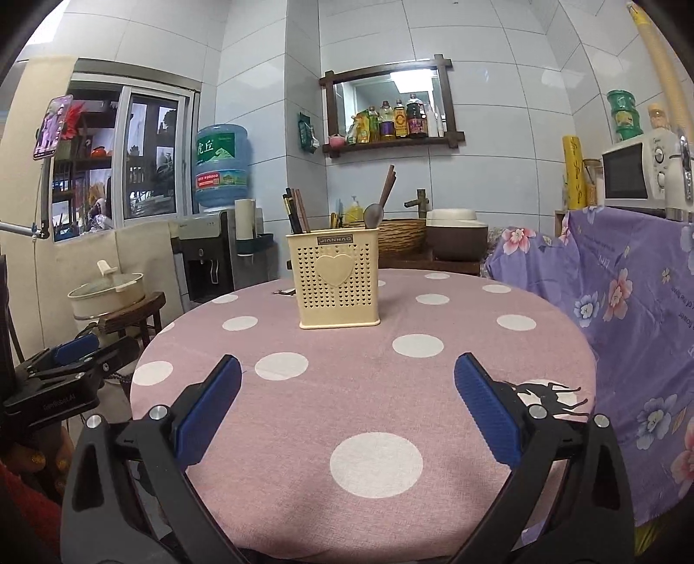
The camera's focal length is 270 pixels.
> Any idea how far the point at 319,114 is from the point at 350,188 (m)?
~0.493 m
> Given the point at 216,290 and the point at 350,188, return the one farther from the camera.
the point at 350,188
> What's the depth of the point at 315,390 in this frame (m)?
~0.270 m
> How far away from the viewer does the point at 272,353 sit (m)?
~0.355 m
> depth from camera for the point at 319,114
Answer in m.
~1.336 m
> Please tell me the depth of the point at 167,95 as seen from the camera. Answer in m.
~0.873 m
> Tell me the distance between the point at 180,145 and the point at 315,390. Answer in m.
~1.400 m
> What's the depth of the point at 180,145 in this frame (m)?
~1.049 m
